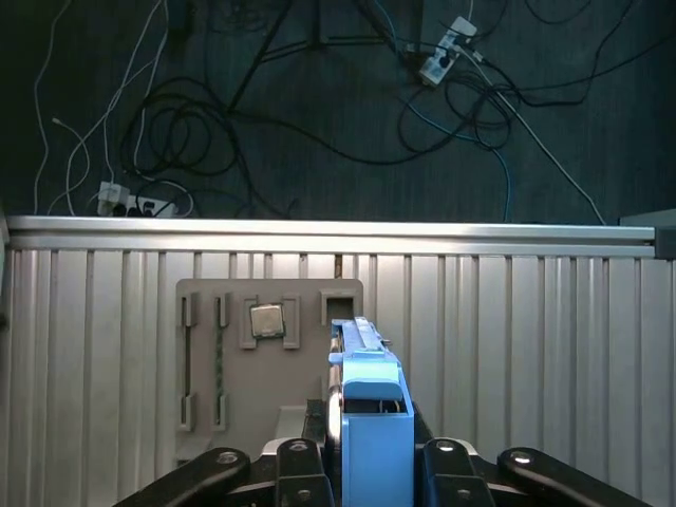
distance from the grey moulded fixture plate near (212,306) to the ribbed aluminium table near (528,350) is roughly 14 inches
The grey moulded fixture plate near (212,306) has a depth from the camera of 18 inches.
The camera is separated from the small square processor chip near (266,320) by 18 inches.
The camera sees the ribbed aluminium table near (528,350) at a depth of 19 inches.
